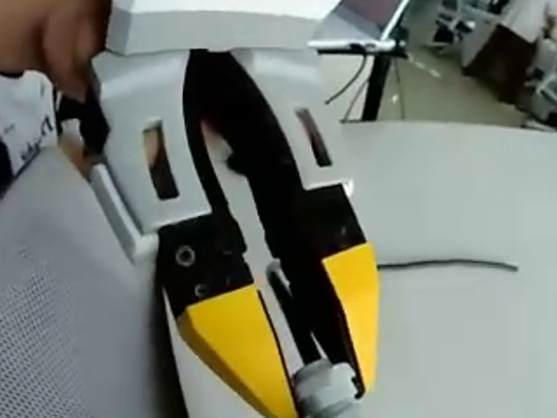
Which is nearest the camera out of the point at <275, 46> and the point at <505, 28>?
Answer:
The point at <275, 46>.
The point at <256, 255> closer than 30 cm to the lens?
Answer:
No.
Report the point-to-point distance between the point at <275, 46> and the point at <256, 255>. A rough figure will do.
Answer:
About 26 cm.
Give the 3D distance separating the point at <423, 32> and the point at <148, 394>. A rough figure will do.
Answer:
About 478 cm.
Of the point at <423, 32> and the point at <148, 394>, which has the smaller depth?
Answer:
The point at <148, 394>.
Which is closer to the camera if you compare the point at <418, 328> and the point at <53, 397>?
Answer:
The point at <53, 397>.
